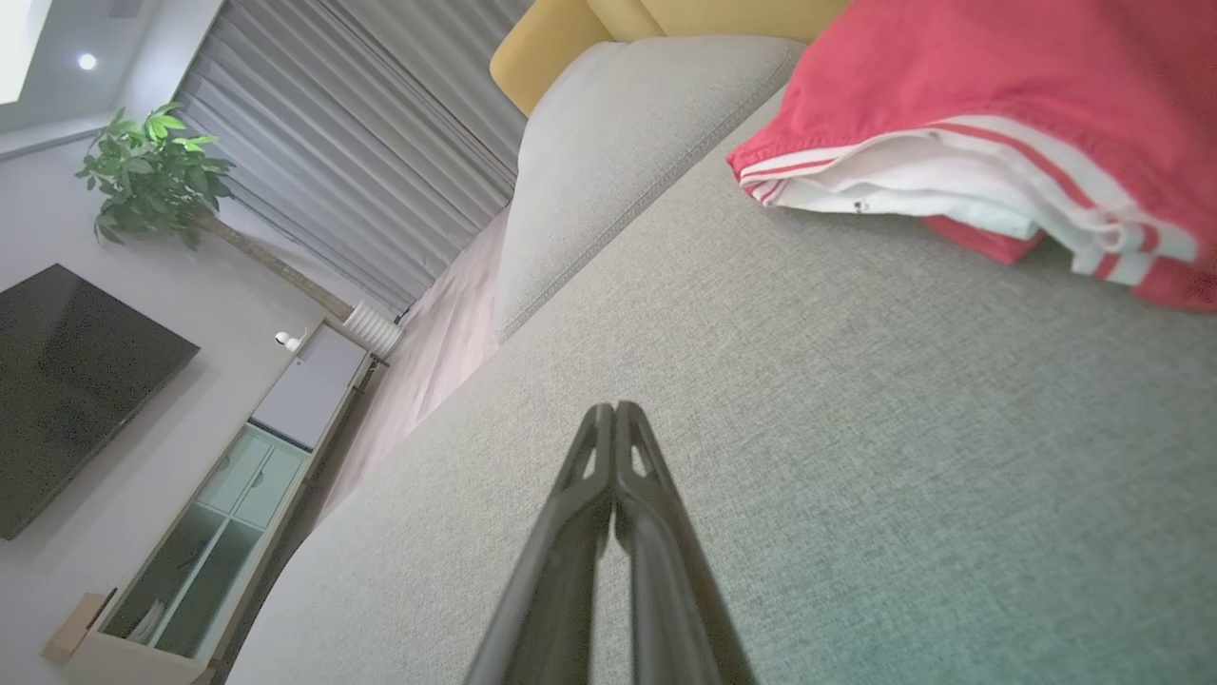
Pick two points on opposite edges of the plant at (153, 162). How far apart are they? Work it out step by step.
Real size ≈ 72.2 cm
Opposite edges: (149, 232), (158, 106)
Size in pixels = sqrt((158 - 149)^2 + (232 - 106)^2) = 126 px
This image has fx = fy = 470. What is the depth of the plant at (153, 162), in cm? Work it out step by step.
Depth = focal length * real size / size in pixels = 470 * 72.2 / 126 = 269.3 cm
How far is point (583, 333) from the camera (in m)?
0.323
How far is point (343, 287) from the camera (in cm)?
370.4
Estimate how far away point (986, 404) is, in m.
0.133
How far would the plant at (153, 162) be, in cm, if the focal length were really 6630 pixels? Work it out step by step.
Depth = focal length * real size / size in pixels = 6630 * 72.2 / 126 = 3799.1 cm
